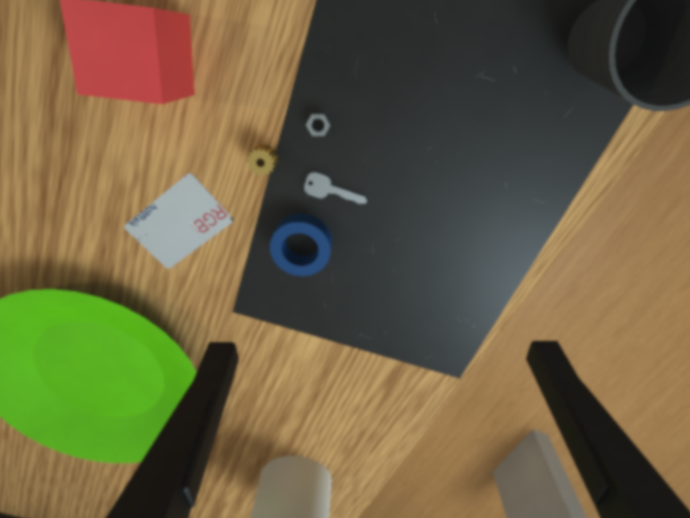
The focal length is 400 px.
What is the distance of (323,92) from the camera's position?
301 mm

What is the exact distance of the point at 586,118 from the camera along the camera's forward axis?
300 mm

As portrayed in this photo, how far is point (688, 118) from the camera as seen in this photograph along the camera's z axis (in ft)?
3.443

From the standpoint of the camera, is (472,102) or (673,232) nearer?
(472,102)

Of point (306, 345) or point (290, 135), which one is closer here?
point (290, 135)

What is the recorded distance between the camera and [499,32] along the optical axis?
0.276 metres

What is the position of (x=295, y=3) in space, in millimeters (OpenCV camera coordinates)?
(-34, -179, 274)

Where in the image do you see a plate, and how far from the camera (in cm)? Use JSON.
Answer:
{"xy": [77, 372], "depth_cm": 44.7}

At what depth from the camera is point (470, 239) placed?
1.161 ft

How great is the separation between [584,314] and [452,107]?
1.334m

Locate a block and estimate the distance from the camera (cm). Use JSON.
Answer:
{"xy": [129, 51], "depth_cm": 24.5}

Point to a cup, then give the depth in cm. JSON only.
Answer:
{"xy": [670, 32], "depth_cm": 24.9}

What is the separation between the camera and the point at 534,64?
11.19 inches

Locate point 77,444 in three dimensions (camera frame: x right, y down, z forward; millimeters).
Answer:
(-306, 211, 479)

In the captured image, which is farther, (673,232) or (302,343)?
(673,232)

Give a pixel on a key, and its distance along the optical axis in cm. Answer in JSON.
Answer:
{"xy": [326, 187], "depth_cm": 33.3}

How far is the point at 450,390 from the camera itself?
1.450 ft

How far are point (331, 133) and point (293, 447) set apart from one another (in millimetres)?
377

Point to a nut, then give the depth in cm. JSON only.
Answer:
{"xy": [314, 130], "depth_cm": 30.8}

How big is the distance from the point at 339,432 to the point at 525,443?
1.486m

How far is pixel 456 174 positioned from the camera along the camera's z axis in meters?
0.326

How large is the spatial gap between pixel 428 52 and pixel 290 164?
136 millimetres

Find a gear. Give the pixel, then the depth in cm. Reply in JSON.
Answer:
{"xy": [258, 163], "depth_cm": 31.7}
